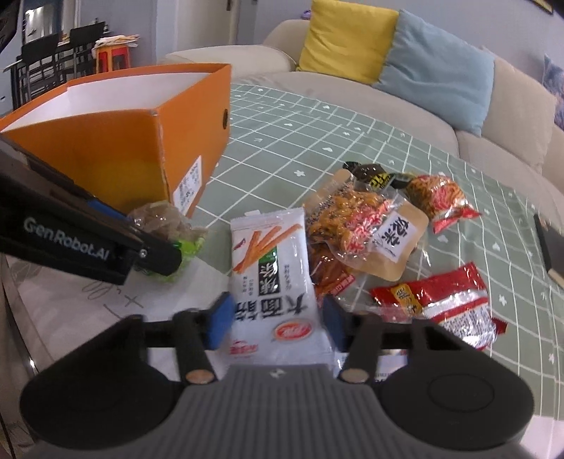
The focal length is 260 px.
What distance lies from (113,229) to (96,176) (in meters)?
0.120

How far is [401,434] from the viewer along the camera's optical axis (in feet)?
0.116

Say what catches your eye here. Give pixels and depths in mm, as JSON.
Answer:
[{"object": "white snack-stick packet", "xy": [271, 268], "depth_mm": 157}, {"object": "orange box", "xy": [105, 151], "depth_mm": 147}]

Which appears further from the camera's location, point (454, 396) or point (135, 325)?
point (135, 325)

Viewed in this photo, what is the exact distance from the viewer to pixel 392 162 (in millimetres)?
387

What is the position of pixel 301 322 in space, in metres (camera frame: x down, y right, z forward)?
(0.044, 0.012, 0.132)

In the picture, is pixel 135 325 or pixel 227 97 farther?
pixel 227 97

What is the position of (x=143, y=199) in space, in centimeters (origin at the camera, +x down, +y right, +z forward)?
(-2.8, -9.9, 17.5)

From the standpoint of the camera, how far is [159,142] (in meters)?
0.146

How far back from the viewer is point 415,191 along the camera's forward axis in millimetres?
276

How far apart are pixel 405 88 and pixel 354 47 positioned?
286mm

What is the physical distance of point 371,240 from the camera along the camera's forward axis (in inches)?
7.59

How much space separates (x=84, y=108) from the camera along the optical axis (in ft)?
1.008

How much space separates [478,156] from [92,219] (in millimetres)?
775

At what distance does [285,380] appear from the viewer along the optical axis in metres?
0.054

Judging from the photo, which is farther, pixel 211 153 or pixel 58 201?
pixel 211 153

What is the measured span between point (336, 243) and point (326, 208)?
3.8 centimetres

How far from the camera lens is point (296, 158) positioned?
0.344 m
